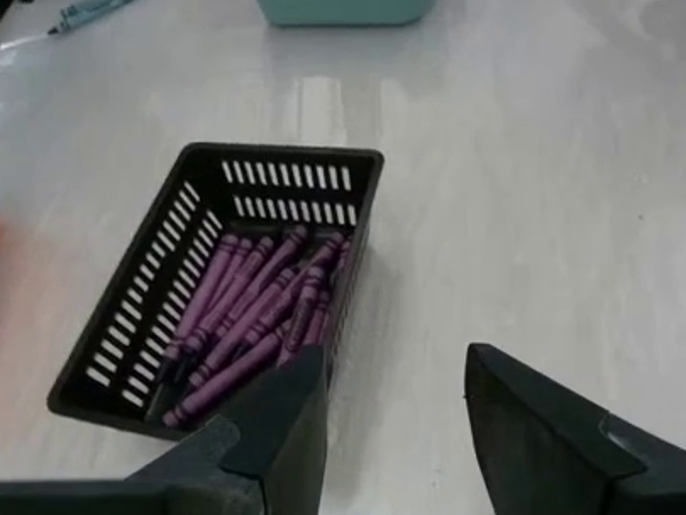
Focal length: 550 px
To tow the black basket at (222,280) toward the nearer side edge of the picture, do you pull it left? yes
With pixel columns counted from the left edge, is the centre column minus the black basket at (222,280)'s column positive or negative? positive
